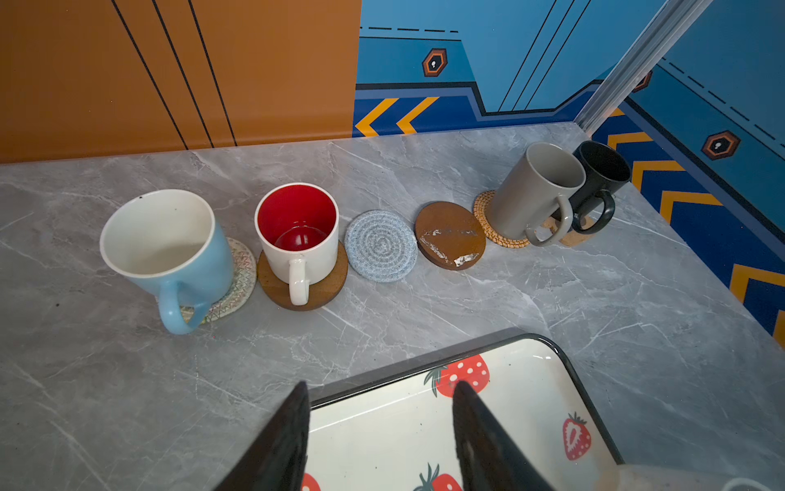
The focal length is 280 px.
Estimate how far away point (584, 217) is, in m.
0.482
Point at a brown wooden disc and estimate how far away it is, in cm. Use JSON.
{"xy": [448, 230], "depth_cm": 41.0}
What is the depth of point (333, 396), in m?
0.275
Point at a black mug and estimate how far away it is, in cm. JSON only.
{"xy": [609, 164], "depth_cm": 43.3}
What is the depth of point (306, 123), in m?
0.478
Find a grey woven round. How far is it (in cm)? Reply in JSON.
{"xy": [380, 242], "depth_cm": 38.7}
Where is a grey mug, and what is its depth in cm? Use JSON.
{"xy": [535, 190], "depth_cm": 35.0}
